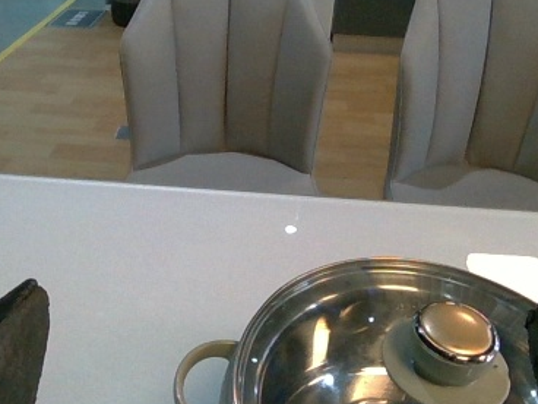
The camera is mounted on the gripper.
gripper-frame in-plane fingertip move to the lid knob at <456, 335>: right: 112 mm, then down: 158 mm
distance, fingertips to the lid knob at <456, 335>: 245 mm
